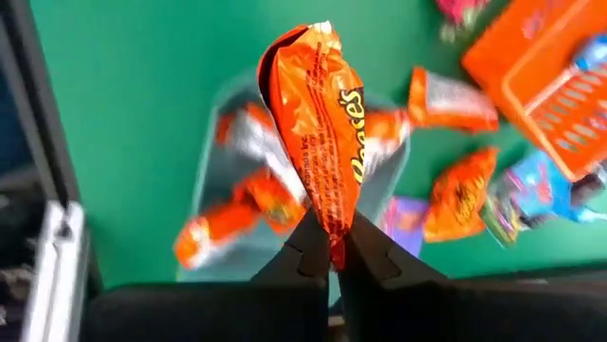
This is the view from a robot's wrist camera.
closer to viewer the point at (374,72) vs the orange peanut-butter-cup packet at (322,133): the orange peanut-butter-cup packet at (322,133)
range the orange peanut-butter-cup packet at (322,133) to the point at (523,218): 12.0 in
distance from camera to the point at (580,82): 8.9 in
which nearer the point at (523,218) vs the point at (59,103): the point at (59,103)
